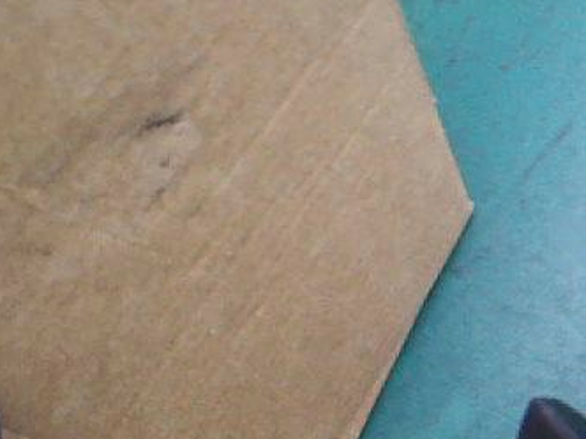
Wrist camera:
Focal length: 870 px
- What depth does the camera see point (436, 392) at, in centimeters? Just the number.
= 24.2
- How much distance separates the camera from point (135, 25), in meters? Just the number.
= 0.109
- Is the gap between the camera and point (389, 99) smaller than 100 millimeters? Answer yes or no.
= no
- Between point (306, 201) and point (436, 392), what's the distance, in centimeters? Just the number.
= 10.0
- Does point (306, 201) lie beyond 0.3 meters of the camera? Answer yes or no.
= no
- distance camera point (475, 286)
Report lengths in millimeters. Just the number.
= 245
